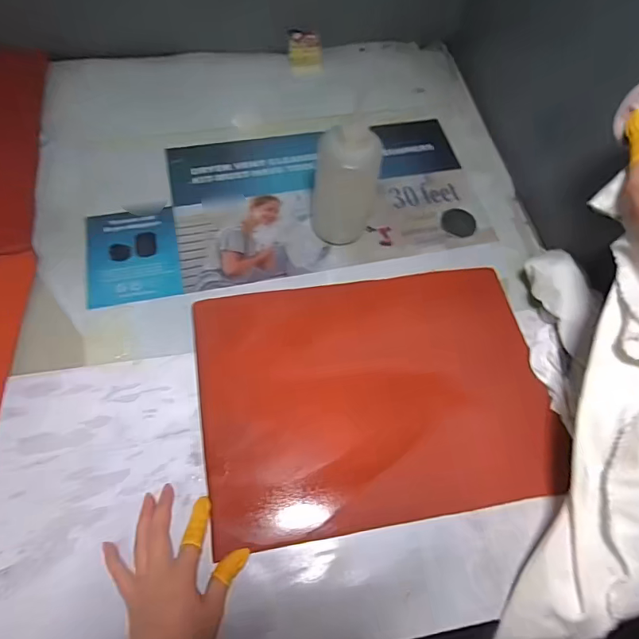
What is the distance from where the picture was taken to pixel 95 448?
45.0 centimetres

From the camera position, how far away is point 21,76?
103.9 cm

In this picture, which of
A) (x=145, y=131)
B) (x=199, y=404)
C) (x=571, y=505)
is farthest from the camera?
(x=145, y=131)

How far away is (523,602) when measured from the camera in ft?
1.295

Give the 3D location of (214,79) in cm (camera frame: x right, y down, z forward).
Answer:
(-19.7, -45.0, 83.0)

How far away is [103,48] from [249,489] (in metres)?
1.296

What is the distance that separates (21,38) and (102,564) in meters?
1.187

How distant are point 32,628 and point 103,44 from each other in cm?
134.6

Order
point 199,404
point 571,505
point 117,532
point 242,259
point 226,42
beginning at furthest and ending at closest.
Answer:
point 226,42, point 242,259, point 199,404, point 117,532, point 571,505

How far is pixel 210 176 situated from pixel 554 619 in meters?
0.638

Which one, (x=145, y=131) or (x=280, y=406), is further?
(x=145, y=131)

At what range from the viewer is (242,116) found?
0.869 m

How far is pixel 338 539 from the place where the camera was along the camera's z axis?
0.430m

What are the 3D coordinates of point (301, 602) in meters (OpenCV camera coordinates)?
(-0.016, 0.258, 0.403)

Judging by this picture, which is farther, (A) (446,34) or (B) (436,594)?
(A) (446,34)

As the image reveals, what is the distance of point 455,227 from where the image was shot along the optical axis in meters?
0.625

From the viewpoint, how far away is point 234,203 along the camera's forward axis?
62.8 centimetres

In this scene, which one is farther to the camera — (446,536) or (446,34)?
(446,34)

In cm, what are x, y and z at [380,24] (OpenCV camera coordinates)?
(11.8, -57.5, 86.3)

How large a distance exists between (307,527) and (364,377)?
0.553 feet

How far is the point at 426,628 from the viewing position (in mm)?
398

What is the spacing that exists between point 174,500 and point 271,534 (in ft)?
0.328

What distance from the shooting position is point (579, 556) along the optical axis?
36.6cm
